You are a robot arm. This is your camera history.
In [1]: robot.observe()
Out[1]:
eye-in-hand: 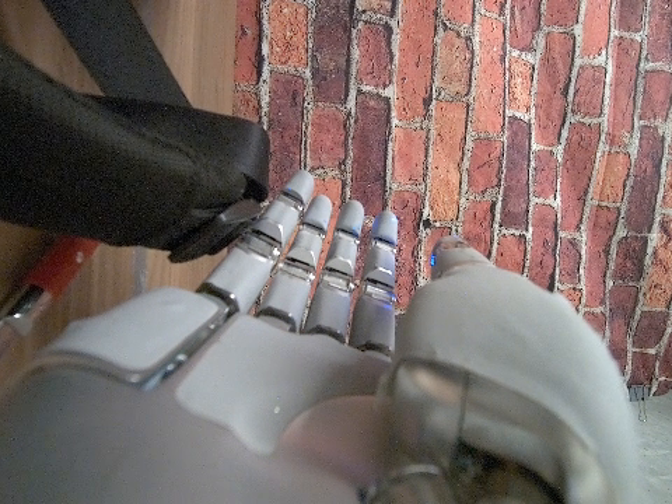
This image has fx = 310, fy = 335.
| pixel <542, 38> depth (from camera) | 547 millimeters |
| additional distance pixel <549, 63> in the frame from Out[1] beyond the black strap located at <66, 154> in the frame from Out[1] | 475 millimeters |
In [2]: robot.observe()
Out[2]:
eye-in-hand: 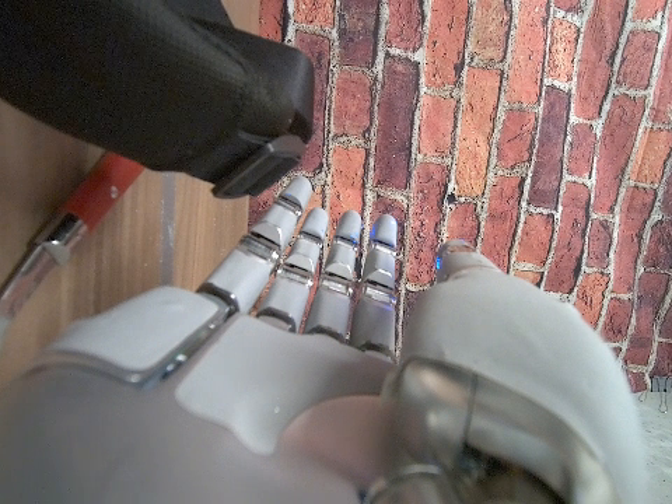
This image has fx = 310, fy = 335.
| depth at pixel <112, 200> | 140 millimeters |
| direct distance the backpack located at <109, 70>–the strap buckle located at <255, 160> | 43 millimeters |
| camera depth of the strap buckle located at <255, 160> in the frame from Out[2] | 108 millimeters |
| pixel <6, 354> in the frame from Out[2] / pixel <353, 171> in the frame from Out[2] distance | 447 millimeters |
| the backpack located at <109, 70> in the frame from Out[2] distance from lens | 71 millimeters |
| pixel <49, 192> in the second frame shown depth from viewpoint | 119 millimeters |
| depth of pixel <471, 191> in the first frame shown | 543 millimeters |
